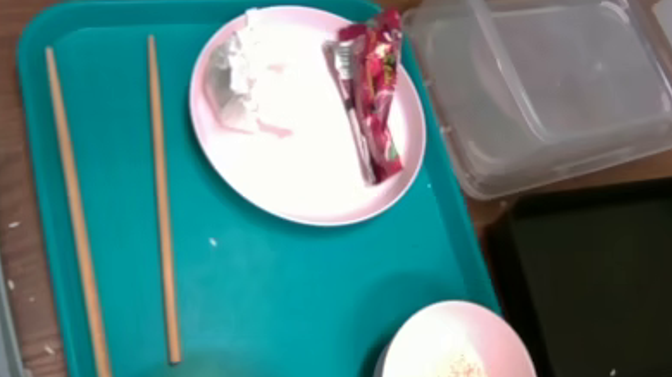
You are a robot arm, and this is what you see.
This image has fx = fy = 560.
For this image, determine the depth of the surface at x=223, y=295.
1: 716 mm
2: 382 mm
2
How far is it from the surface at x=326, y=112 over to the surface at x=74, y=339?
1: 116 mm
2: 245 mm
2
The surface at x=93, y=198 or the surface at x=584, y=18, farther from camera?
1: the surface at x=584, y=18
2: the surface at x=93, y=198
1
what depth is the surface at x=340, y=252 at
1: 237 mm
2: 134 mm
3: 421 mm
3
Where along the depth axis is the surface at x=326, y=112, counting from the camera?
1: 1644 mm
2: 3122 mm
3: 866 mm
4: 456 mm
4
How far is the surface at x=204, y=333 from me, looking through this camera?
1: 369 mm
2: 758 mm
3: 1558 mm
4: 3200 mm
1
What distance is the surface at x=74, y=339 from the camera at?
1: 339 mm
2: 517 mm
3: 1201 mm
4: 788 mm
1
